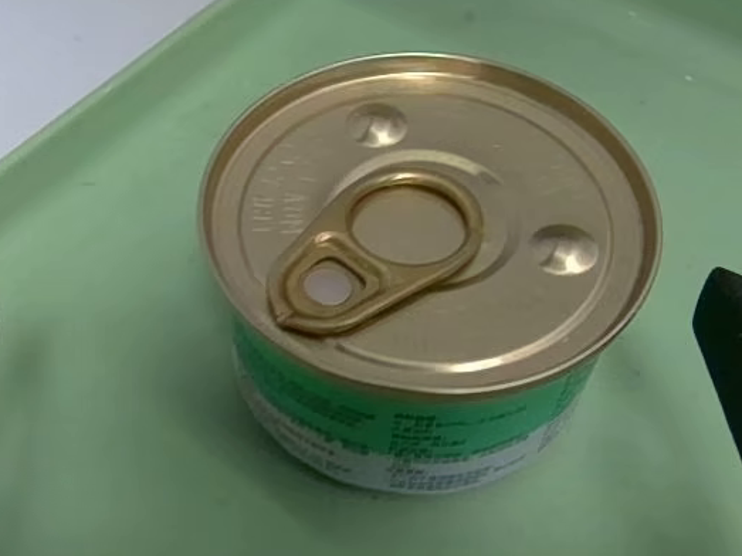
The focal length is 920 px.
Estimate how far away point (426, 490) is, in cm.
14.0
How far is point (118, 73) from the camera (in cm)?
19.1
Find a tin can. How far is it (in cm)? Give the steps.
Position in the image: (433, 238)
Edge pixels: (236, 318), (658, 210)
Apparent size = sqrt((658 - 236)**2 + (318 - 210)**2) = 436 px
True size ~ 6.3 cm
Depth = focal length * true size / apparent size = 920 * 6.3 / 436 = 13.3 cm
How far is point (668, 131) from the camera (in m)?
0.190
